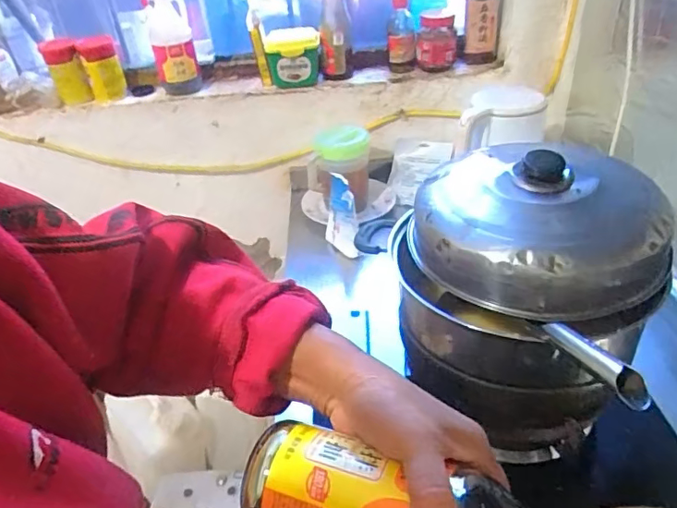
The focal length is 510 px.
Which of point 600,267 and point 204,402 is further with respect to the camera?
point 204,402

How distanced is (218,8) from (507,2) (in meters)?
0.613

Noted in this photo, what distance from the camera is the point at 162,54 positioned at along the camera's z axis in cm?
102.8

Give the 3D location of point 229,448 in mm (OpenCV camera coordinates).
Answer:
(-262, 465, 1237)

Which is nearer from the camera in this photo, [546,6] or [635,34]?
[635,34]

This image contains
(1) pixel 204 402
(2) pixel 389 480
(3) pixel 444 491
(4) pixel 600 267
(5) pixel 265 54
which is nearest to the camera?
(3) pixel 444 491

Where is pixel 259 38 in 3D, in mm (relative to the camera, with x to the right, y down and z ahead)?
(-154, -423, 990)

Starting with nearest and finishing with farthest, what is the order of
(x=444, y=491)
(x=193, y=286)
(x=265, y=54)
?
(x=444, y=491) → (x=193, y=286) → (x=265, y=54)

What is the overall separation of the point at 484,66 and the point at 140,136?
0.769m

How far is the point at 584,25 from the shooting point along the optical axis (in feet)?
3.362

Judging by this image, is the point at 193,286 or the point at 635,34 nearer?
the point at 193,286

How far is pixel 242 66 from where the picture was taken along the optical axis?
1.111 meters

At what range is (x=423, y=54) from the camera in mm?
1083

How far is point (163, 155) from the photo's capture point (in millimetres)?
1147

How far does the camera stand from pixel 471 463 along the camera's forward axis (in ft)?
0.966

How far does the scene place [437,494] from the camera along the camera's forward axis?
0.251m

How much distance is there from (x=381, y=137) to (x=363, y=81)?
12.9 cm

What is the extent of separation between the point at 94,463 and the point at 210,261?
163 millimetres

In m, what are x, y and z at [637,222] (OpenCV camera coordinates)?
(0.282, -0.031, 0.490)

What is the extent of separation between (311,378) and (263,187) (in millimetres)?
934

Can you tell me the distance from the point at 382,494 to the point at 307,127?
90.6cm

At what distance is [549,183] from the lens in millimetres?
545

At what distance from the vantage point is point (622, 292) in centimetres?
49.8
